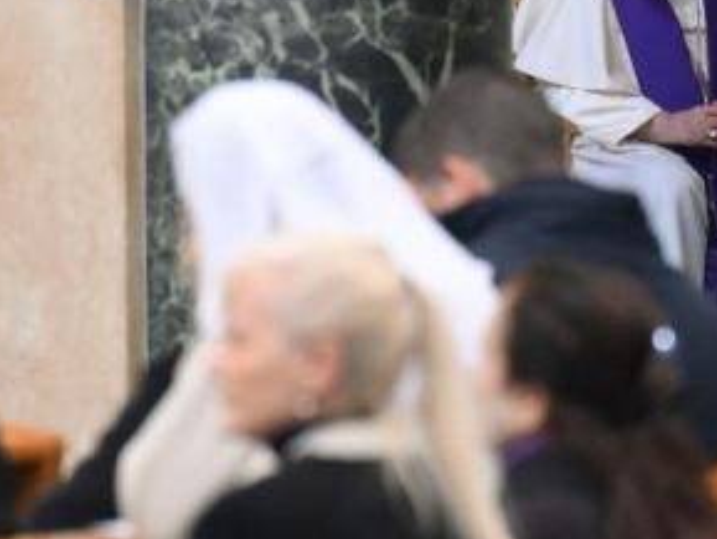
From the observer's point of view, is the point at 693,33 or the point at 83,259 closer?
the point at 83,259

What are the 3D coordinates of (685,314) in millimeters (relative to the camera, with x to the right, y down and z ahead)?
(529, 72, 8731)

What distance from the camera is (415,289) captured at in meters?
6.79

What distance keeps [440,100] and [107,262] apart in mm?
3247

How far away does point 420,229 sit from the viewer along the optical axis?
337 inches

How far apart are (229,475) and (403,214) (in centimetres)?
145

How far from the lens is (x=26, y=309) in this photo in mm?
12864

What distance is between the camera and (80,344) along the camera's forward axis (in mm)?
12706

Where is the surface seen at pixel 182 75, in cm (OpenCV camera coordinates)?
(-39, -43, 1208)

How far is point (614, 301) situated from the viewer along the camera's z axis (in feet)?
21.9

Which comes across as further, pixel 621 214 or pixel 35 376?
pixel 35 376

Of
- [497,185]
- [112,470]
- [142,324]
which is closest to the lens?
[112,470]

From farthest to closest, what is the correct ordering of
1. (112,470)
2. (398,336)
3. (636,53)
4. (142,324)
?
(636,53) → (142,324) → (112,470) → (398,336)

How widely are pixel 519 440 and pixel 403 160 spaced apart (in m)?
2.55

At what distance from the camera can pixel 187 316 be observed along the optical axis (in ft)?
40.8

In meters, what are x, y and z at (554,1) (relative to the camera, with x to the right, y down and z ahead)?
(0.58, -0.80, 16.10)

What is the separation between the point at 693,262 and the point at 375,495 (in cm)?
909

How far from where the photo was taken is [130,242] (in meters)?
12.5

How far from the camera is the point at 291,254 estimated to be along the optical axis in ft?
21.8

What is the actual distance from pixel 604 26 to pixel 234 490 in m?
9.74

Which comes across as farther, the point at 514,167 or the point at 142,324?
the point at 142,324

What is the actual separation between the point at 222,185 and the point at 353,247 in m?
1.66

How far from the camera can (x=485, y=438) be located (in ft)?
21.4
